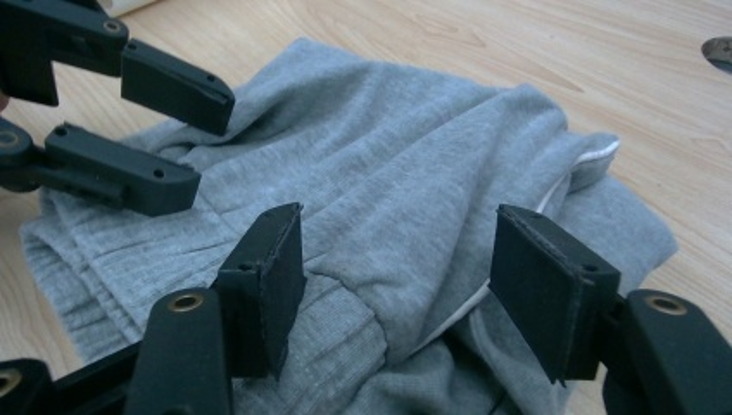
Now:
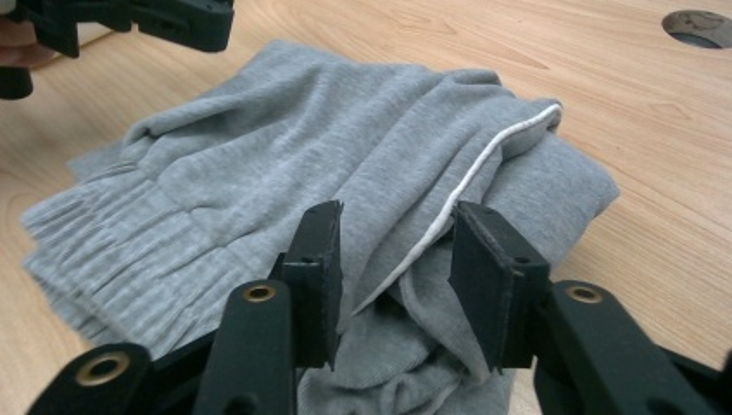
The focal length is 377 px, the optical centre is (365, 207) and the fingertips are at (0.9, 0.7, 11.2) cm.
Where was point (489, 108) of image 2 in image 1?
[547, 133]
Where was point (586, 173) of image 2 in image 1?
[648, 224]
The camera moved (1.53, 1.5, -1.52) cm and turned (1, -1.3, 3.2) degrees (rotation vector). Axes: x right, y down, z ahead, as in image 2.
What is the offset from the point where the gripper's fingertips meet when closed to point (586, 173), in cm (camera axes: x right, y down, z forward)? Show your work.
Match in image 1: (648, 224)
Lens distortion: small
With the camera's turn undone = (648, 224) rotated by (-1, 1.3, -3.2) degrees = (662, 215)
Disparity in x = 662 - 586 = 76 px
Pixels from centre = 662 - 365 = 297 px
Depth = (focal length * move right - pixels from centre * move ahead) / disparity = (377 * 1.53 - 297 * (-1.52)) / 76 = (576.81 - (-451.44)) / 76 = 1028.25 / 76 = 13.5 cm
Right of the camera = (x - centre x) * depth / focal length = (586 - 365) * 13.5 / 377 = 7.9 cm
Down from the camera = (y - centre y) * depth / focal length = (173 - 207) * 13.5 / 377 = -1.2 cm
Offset = (right, down, depth) - fingertips = (7.9, -1.2, 13.5) - (0.9, 0.7, 11.2) = (7.0, -1.9, 2.3) cm
If I closed now, would that point be between the fingertips? no
